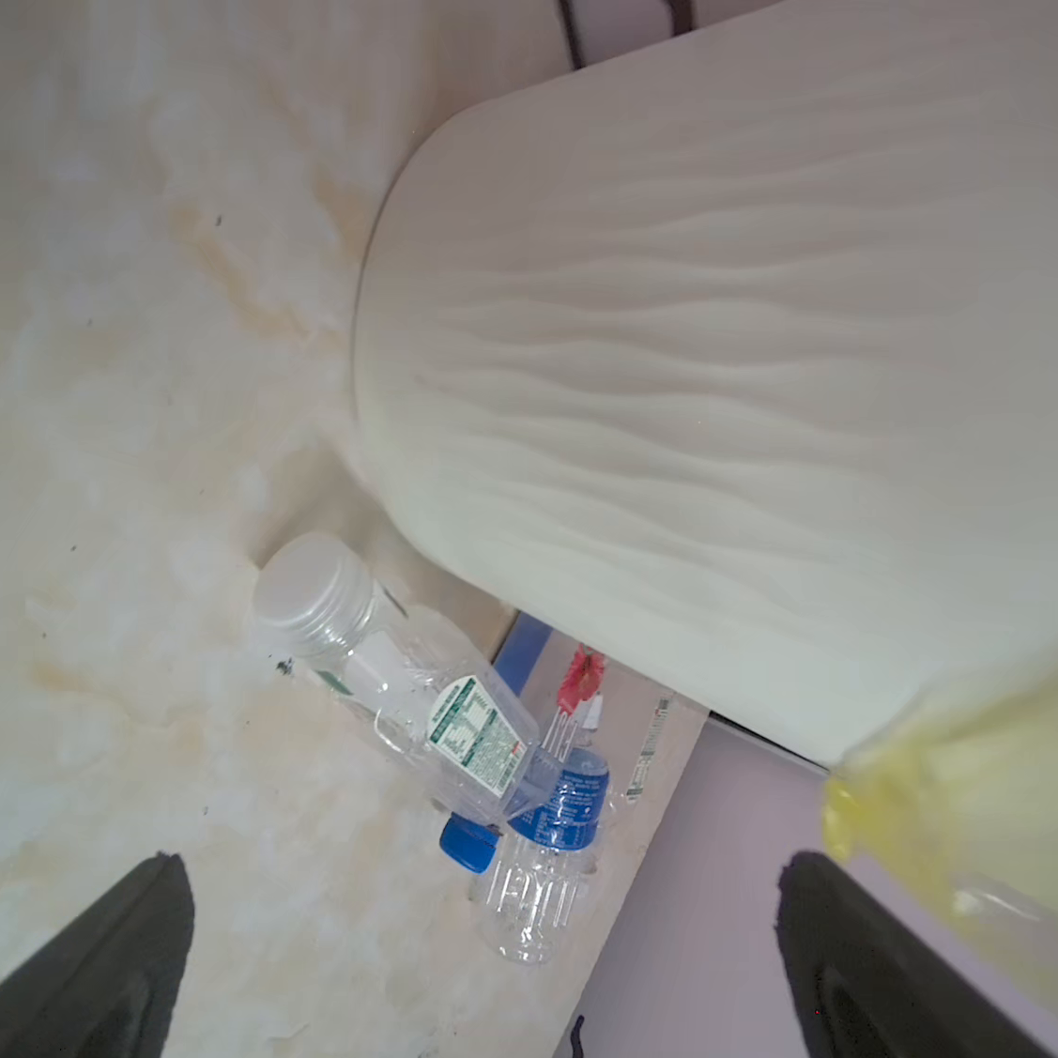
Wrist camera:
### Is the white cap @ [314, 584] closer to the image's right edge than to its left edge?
No

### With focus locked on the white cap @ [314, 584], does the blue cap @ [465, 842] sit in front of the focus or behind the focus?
Behind the focus

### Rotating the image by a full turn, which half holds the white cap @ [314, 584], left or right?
Left

